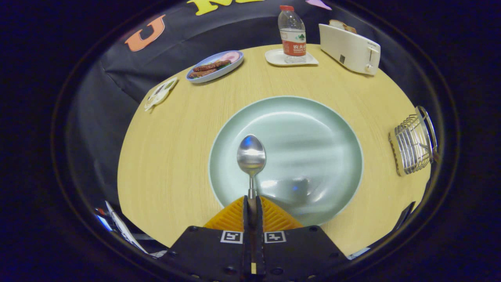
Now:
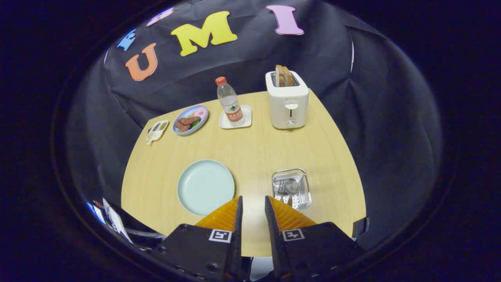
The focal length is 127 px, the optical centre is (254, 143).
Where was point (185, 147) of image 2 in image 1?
[213, 96]
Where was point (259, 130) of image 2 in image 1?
[329, 70]
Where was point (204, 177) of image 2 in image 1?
[275, 132]
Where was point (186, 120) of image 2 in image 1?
[209, 65]
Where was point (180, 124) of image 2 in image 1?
[199, 71]
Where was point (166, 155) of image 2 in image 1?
[177, 115]
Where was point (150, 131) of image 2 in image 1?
[151, 97]
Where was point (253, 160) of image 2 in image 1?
[348, 102]
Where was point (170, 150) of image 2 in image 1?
[183, 108]
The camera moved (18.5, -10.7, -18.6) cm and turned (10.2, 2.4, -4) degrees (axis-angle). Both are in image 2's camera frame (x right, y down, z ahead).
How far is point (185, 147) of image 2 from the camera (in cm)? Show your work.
Match in image 1: (213, 96)
Lens distortion: too large to triangulate
Depth by eye ≈ 47.3 cm
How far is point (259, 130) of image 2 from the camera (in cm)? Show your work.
Match in image 1: (329, 70)
Lens distortion: too large to triangulate
Depth by eye ≈ 45.9 cm
